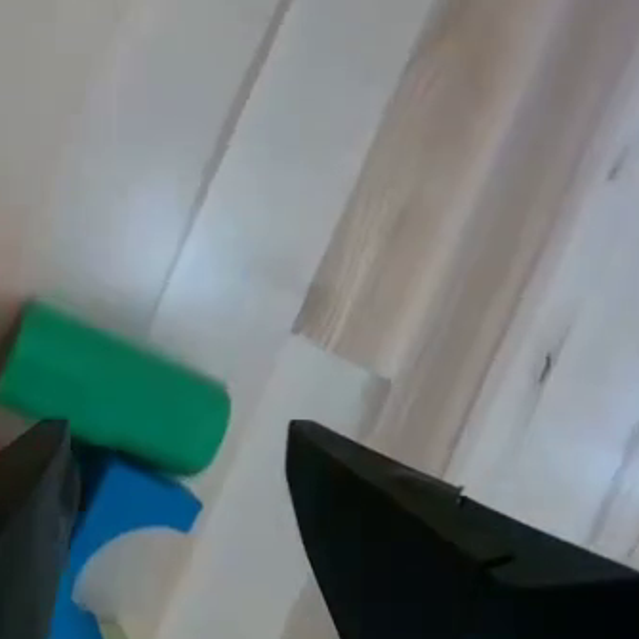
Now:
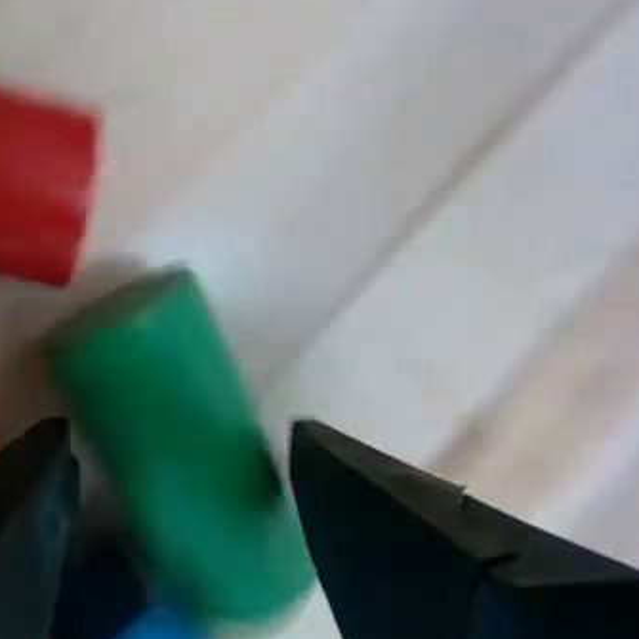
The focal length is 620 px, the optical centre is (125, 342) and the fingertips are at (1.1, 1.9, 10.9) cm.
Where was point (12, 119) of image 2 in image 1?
out of view
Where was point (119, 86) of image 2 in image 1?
out of view
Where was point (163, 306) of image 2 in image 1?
[34, 336]
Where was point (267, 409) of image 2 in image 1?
[152, 342]
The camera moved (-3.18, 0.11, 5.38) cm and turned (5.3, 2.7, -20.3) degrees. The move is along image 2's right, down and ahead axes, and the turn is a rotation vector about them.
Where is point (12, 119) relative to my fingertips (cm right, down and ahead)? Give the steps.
Same point in image 1: out of view, so can't triangulate
Depth ≈ 9.1 cm
Right of the camera = (x − centre x) × depth ÷ focal length = (12 − 125) × 9.1 ÷ 620 = -1.7 cm
Down from the camera = (y − centre y) × depth ÷ focal length = (119 − 342) × 9.1 ÷ 620 = -3.3 cm
From the fingertips = (right, down, depth) − fingertips = (-1.7, -3.3, 9.1) − (1.1, 1.9, 10.9) = (-2.8, -5.2, -1.8) cm
Between the fingers? no
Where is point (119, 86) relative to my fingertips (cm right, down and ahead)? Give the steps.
Same point in image 1: out of view, so can't triangulate
Depth ≈ 11.5 cm
Right of the camera = (x − centre x) × depth ÷ focal length = (119 − 125) × 11.5 ÷ 620 = -0.1 cm
Down from the camera = (y − centre y) × depth ÷ focal length = (86 − 342) × 11.5 ÷ 620 = -4.7 cm
From the fingertips = (right, down, depth) − fingertips = (-0.1, -4.7, 11.5) − (1.1, 1.9, 10.9) = (-1.2, -6.6, 0.6) cm
Between the fingers? no
